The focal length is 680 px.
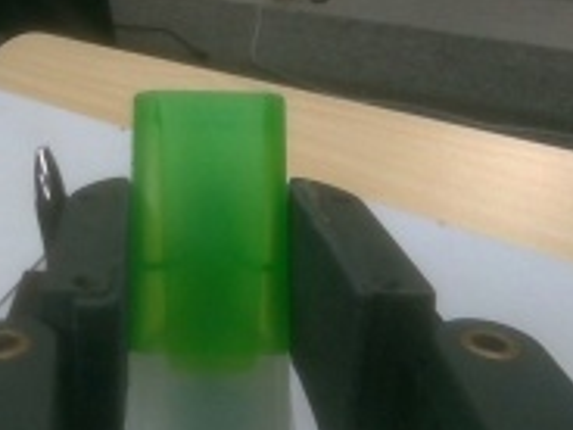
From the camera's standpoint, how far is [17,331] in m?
0.067

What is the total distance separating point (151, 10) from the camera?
6.174ft

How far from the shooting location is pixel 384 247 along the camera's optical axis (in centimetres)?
8.4

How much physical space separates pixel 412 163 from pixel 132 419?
34.9 cm

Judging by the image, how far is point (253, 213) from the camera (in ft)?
0.290

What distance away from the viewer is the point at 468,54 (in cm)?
160.0

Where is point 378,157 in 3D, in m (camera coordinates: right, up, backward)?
(0.052, 0.035, -0.421)

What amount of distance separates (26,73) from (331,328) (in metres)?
0.496

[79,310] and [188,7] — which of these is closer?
[79,310]

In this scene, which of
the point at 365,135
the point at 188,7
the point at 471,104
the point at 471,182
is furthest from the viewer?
the point at 188,7

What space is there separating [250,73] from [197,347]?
180.1cm

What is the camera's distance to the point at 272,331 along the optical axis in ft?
0.295

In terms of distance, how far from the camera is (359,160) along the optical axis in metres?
0.421

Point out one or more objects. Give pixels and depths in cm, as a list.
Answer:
- green cap (207, 225): 8.6 cm

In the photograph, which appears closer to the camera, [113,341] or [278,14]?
[113,341]

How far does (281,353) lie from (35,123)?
0.388m

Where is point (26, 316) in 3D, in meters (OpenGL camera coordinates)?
(-0.028, -0.011, -0.071)

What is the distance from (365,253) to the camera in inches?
3.20
